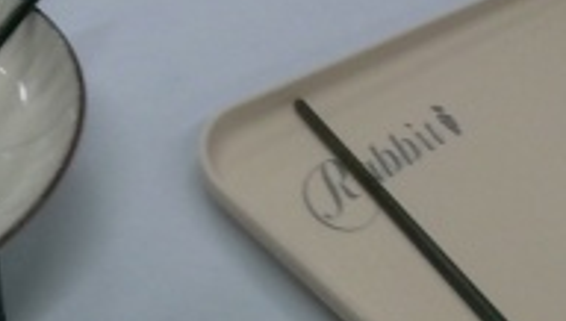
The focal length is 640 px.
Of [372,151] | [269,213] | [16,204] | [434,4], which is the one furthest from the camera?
[434,4]

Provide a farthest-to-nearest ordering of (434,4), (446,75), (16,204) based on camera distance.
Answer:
1. (434,4)
2. (446,75)
3. (16,204)

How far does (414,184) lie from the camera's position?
0.257 metres

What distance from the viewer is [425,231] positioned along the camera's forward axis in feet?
0.785

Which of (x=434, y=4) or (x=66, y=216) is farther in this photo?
(x=434, y=4)

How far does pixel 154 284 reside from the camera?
197 mm

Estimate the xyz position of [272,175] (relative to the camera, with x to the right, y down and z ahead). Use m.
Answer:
(-0.004, 0.006, 0.242)

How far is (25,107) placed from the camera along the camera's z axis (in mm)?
218

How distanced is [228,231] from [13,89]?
0.302 feet

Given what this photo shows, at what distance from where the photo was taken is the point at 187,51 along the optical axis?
290 mm

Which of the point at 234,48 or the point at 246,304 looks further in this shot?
the point at 234,48

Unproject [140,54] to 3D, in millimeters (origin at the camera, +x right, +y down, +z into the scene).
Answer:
(-63, -47, 281)

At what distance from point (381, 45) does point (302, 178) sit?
9.6 centimetres

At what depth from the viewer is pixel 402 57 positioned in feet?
1.058

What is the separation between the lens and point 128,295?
0.625 ft

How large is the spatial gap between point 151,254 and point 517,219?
14.4 cm

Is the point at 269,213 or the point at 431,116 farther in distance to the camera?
the point at 431,116

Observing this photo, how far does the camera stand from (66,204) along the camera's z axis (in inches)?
8.27

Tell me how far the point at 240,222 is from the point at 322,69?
0.312 ft

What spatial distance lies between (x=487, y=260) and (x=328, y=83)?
0.338 ft

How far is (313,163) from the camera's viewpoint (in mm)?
253

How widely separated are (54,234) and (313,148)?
0.353 feet

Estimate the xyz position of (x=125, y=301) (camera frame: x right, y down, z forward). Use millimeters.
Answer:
(-48, 43, 189)
